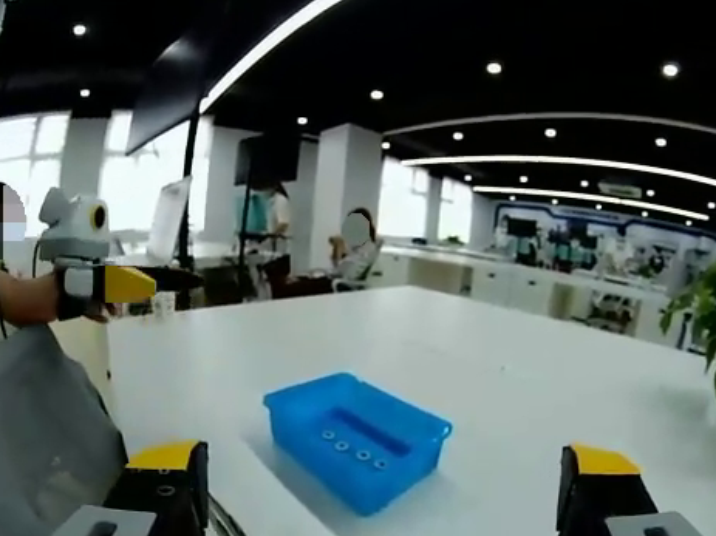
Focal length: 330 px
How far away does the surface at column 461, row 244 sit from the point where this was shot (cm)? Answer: 544.2
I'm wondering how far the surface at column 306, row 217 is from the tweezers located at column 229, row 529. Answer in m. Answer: 4.985
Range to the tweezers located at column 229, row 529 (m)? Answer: 0.185
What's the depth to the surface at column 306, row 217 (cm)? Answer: 501.8
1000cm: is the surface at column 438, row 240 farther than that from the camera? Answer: no
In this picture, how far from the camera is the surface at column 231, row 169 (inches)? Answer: 168.1
